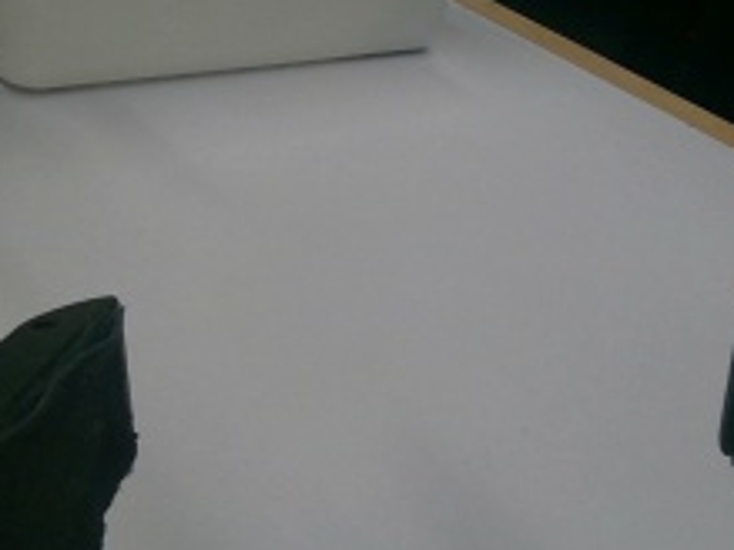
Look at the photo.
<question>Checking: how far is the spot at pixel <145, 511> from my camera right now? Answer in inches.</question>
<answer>7.2 inches.</answer>
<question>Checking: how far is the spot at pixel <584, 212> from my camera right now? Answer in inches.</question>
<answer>13.7 inches.</answer>
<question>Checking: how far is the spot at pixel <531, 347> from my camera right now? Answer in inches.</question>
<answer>10.3 inches.</answer>
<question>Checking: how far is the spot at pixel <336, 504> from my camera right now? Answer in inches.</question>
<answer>7.7 inches.</answer>
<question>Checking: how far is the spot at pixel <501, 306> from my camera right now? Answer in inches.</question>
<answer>11.0 inches.</answer>
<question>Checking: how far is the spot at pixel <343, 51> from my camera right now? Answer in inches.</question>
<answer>16.7 inches.</answer>
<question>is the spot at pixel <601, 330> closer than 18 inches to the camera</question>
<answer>Yes.</answer>
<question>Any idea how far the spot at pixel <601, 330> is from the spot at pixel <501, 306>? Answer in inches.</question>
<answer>1.6 inches.</answer>
